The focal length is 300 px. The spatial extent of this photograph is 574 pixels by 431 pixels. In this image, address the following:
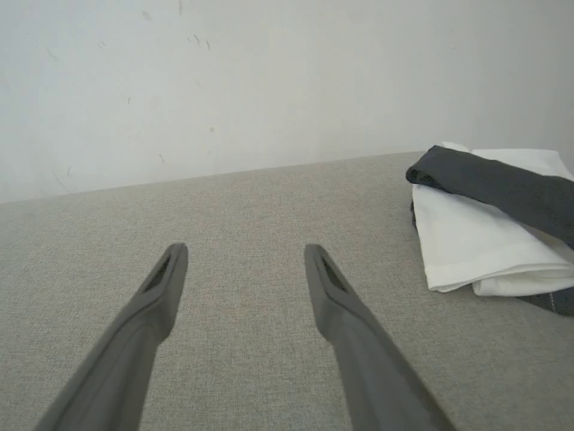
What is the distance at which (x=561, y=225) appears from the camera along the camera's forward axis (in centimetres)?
20.4

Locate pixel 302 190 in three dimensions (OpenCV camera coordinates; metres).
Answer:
(0.019, -0.033, 0.391)

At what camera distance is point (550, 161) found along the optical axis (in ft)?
1.017

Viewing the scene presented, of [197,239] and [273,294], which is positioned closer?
[273,294]

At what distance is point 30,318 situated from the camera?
0.223 meters

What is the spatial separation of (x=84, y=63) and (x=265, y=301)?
57.6 cm

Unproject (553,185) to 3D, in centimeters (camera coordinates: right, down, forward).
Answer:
(18.1, -2.0, 21.8)

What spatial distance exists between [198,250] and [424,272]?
201 mm

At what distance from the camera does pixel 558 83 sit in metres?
0.602

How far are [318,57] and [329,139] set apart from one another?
15.7cm

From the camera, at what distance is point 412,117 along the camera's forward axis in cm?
61.7

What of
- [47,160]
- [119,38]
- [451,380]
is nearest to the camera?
[451,380]

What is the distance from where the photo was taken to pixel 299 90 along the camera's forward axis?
0.569 meters

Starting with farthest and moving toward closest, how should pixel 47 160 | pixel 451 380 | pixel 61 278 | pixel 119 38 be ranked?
pixel 47 160, pixel 119 38, pixel 61 278, pixel 451 380

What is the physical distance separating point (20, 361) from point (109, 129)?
0.508m

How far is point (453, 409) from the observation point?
6.89 inches

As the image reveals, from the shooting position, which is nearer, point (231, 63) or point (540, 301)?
point (540, 301)

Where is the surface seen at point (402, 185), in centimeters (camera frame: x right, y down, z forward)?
(14.4, -3.8, 39.2)

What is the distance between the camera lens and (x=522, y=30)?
21.47 inches

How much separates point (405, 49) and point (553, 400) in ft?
1.802

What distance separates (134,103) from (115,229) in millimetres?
342

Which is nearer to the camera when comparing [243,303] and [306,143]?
[243,303]

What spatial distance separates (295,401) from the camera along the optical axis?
0.177 meters
